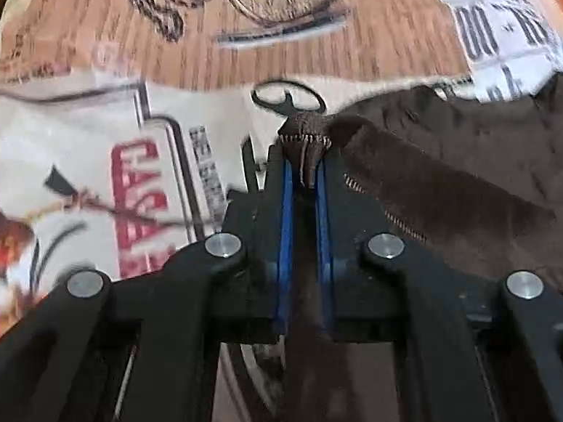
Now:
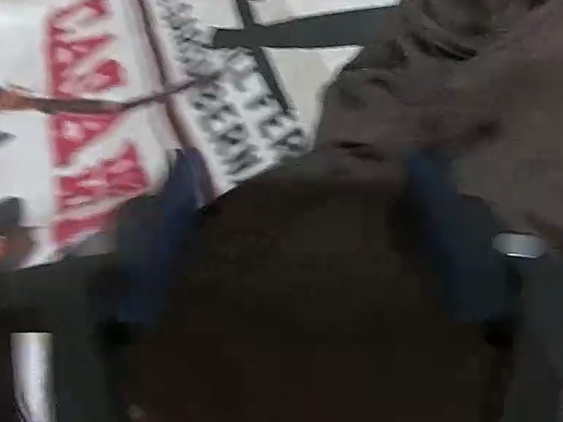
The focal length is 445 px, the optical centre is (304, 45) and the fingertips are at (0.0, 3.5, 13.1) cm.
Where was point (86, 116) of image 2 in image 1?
[141, 223]
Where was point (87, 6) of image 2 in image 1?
[142, 147]
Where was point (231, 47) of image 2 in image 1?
[240, 202]
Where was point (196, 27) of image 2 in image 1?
[218, 183]
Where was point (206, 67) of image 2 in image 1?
[224, 212]
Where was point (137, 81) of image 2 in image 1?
[176, 209]
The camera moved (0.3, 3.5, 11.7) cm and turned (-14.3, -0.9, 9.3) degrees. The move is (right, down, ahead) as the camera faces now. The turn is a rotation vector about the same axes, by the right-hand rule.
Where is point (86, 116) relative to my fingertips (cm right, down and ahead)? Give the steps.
Same point in image 1: (141, 223)
Lens distortion: large, but it has little effect on this depth
Corrected for the turn = (141, 223) rotated by (14.3, 0.9, -9.3) degrees = (180, 125)
Parallax in x = 180 - 86 = 94 px
Pixels from centre = 180 - 304 = -124 px
Depth = (focal length * move right - pixels from centre * move ahead) / parallax = (445 * 0.3 - (-124) * 11.7) / 94 = (133.5 - (-1450.8)) / 94 = 1584.3 / 94 = 16.9 cm
Right of the camera: about -9.2 cm
Down from the camera: about 3.0 cm
Offset = (right, down, depth) - fingertips = (-9.2, 3.0, 16.9) - (0.0, 3.5, 13.1) = (-9.2, -0.5, 3.8) cm
Between the fingers? no
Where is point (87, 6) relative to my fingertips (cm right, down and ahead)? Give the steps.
Same point in image 1: (142, 147)
Lens distortion: too large to triangulate
Estimated depth: about 20.9 cm
Right of the camera: about -11.2 cm
Down from the camera: about -2.0 cm
Offset = (right, down, depth) - fingertips = (-11.2, -2.0, 20.9) - (0.0, 3.5, 13.1) = (-11.2, -5.5, 7.8) cm
Between the fingers? no
